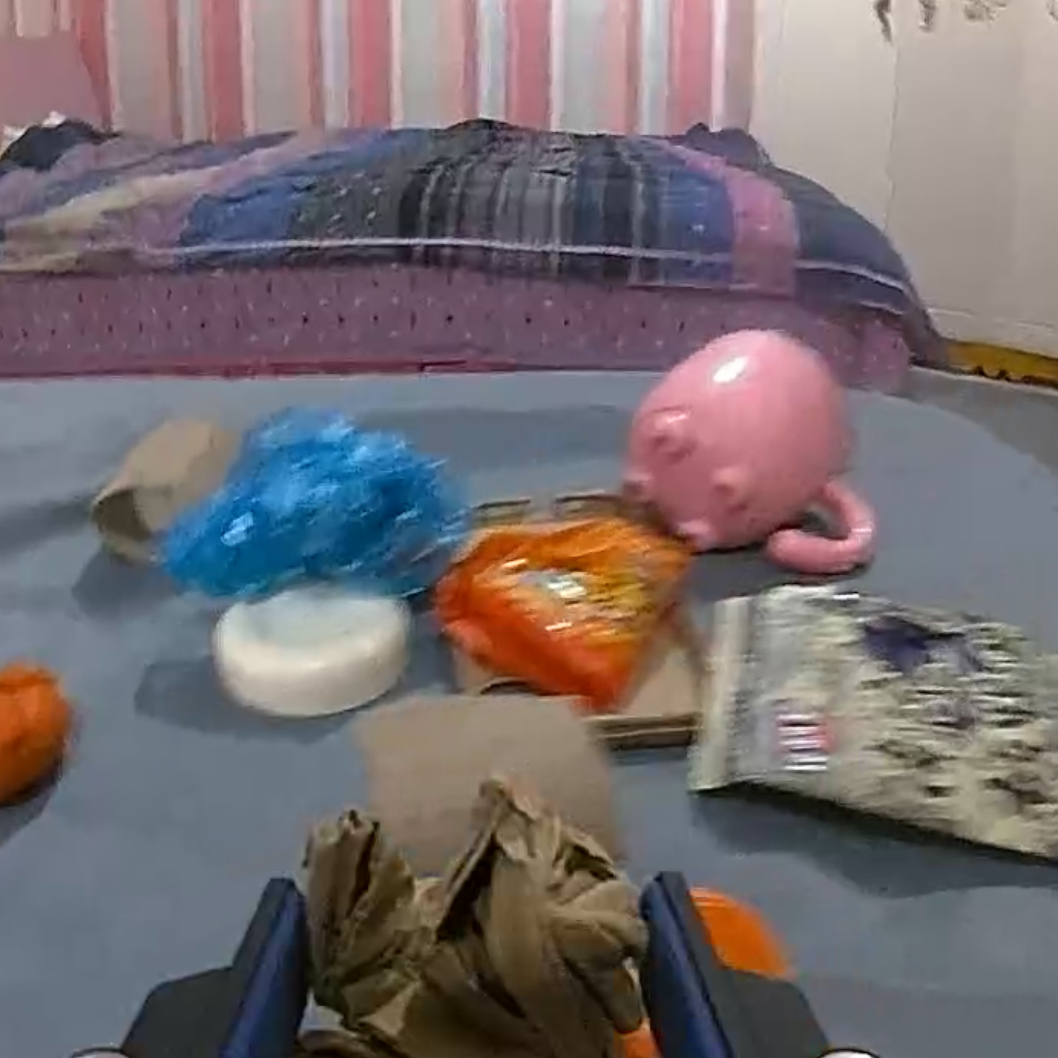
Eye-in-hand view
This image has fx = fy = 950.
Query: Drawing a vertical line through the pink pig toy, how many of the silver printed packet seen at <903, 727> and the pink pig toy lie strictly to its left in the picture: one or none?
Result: none
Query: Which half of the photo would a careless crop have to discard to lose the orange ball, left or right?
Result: left
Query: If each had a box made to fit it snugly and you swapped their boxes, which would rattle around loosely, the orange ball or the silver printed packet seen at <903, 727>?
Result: the orange ball
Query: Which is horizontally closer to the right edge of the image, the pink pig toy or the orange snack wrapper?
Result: the pink pig toy
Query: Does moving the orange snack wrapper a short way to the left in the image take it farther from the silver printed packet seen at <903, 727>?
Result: yes
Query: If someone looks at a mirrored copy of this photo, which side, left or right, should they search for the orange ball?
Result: right
